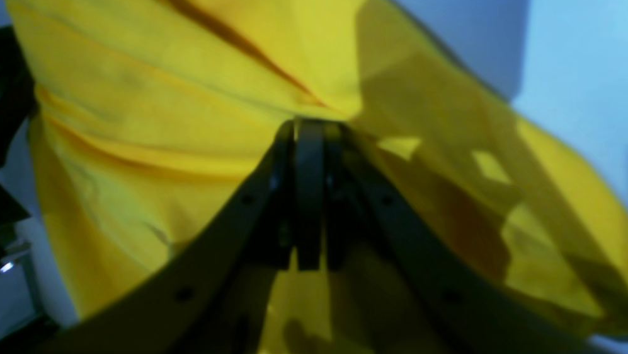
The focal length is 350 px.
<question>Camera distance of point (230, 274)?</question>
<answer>2.5 in</answer>
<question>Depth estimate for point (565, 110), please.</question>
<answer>3.4 in</answer>
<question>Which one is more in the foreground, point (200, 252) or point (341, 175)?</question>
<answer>Point (200, 252)</answer>
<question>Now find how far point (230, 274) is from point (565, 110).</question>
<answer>3.5 in</answer>
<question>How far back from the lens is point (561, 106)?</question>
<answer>3.4 in</answer>
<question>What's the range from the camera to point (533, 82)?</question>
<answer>3.5 in</answer>
